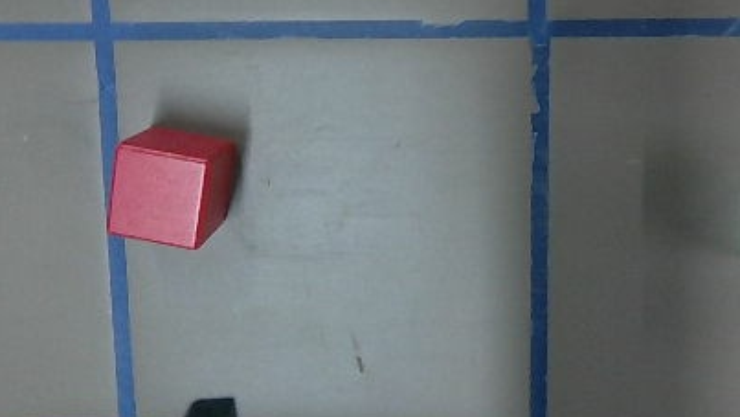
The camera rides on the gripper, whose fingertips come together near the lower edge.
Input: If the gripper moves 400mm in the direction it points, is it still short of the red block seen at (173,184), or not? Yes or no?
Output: no
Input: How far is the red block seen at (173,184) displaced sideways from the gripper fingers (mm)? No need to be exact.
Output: left by 141mm
